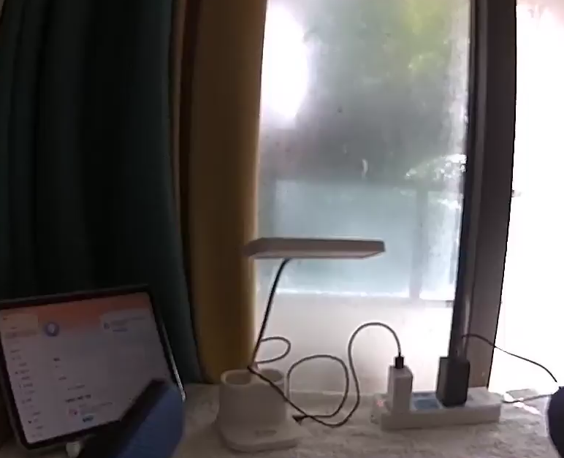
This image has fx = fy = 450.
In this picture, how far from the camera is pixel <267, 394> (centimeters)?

Close to 55.3 cm.

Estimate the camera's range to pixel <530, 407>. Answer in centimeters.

58.5 cm, roughly.

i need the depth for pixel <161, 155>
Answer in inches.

Around 22.7 in.

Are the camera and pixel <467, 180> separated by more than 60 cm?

yep

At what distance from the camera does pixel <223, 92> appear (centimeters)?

The camera is 58.0 cm from pixel <223, 92>.

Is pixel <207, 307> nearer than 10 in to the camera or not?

nope

